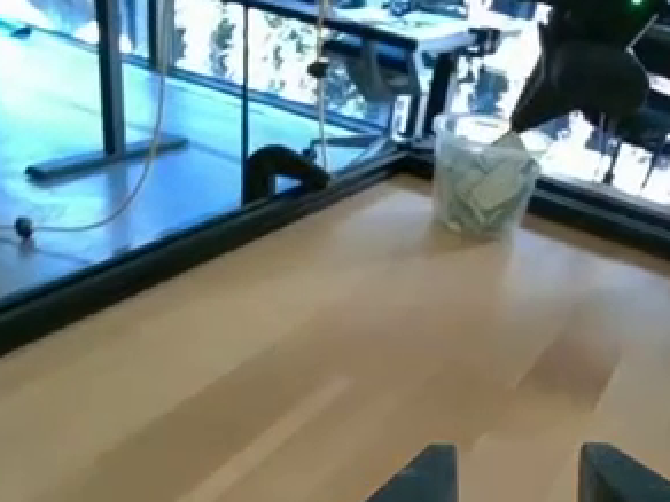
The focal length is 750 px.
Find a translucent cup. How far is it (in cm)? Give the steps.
Position in the image: (487, 163)
Opposite edges: (434, 176), (538, 176)
Size in the image = 538 - 434 = 104 px
Real size ≈ 8.9 cm
Distance = focal length · real size / size in the image = 750 · 8.9 / 104 = 64.2 cm
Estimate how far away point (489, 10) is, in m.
2.767
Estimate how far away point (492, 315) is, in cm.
54.5
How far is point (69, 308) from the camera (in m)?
0.436
